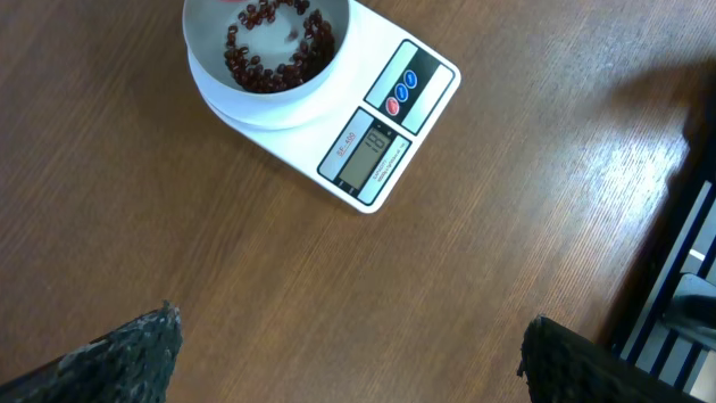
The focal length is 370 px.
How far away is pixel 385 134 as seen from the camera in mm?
317

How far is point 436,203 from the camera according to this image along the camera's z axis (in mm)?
328

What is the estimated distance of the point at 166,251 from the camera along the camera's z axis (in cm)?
32.8

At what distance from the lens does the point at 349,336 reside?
31.6 cm

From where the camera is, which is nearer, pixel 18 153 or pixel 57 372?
pixel 57 372

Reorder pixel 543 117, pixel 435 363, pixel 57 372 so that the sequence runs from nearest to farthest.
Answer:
pixel 57 372
pixel 435 363
pixel 543 117

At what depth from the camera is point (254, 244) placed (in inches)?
12.87

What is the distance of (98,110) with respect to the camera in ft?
1.131

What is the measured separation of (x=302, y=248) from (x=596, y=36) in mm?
335

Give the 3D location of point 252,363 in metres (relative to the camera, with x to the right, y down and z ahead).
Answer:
(-0.090, 0.139, 0.315)

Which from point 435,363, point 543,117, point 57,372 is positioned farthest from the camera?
point 543,117

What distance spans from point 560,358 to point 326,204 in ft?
0.852

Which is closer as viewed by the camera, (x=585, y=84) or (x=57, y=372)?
(x=57, y=372)

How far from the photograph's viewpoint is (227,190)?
333 mm

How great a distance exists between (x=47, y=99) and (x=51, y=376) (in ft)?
1.304

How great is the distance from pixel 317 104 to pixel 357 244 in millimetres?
124

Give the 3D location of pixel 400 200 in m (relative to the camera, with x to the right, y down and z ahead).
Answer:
(0.038, -0.001, 0.329)

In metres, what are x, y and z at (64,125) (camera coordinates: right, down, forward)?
(-0.277, -0.071, 0.344)

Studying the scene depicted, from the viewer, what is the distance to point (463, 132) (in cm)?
33.5

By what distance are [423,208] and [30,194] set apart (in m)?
0.361

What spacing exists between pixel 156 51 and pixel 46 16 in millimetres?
118

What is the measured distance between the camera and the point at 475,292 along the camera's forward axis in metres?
0.319
